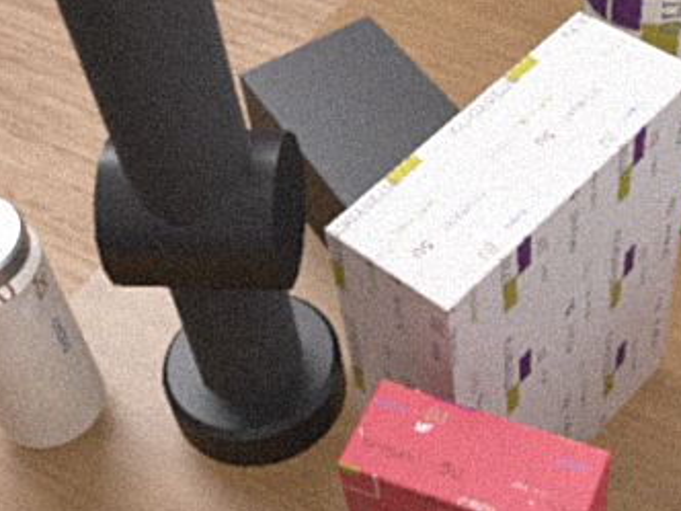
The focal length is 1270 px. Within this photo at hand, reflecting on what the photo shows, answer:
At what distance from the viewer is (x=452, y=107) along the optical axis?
0.71m

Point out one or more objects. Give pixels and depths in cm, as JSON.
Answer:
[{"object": "jar", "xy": [7, 319], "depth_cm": 60.1}]

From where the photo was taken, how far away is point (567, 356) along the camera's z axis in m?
0.56

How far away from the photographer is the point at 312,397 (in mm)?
646

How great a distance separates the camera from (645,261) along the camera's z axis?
0.58m

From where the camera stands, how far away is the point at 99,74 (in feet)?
1.58

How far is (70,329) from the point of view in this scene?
0.65m

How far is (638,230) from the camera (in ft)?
1.81
